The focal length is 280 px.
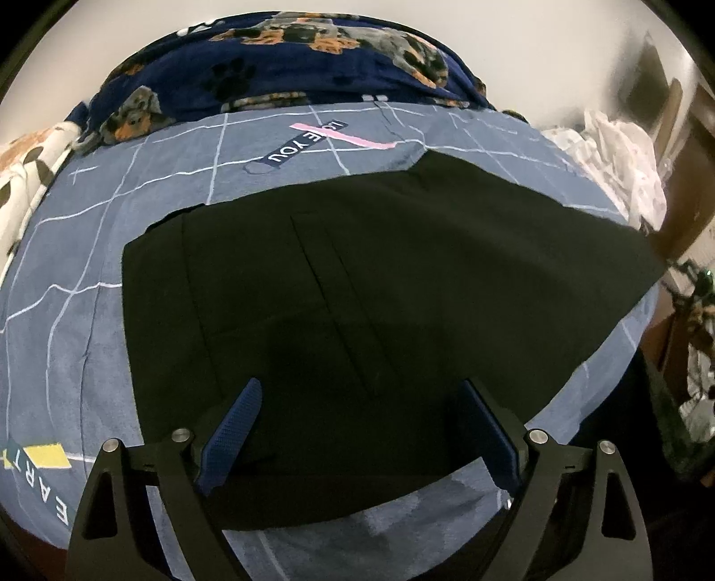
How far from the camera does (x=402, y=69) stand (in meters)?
0.33

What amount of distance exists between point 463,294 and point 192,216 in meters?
0.17

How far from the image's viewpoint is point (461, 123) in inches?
14.87

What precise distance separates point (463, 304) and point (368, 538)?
0.434 ft

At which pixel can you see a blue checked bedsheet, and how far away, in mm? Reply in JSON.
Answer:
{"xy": [134, 188], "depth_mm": 186}

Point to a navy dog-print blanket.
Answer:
[277,58]

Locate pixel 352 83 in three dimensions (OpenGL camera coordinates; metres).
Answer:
(-0.010, 0.329, -0.318)

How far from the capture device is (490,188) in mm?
234

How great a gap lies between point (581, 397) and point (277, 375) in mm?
211

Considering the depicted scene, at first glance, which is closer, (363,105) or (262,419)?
(262,419)

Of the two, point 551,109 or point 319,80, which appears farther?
point 551,109

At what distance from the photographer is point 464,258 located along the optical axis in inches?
6.47

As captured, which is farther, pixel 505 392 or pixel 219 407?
pixel 505 392

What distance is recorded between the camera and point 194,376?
100 millimetres

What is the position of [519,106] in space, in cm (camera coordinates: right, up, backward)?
(54.6, 66.4, -63.2)

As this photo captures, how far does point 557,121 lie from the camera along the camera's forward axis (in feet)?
2.38

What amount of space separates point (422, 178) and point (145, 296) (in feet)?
0.73

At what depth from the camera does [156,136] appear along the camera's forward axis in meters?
0.24

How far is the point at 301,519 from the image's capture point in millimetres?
85
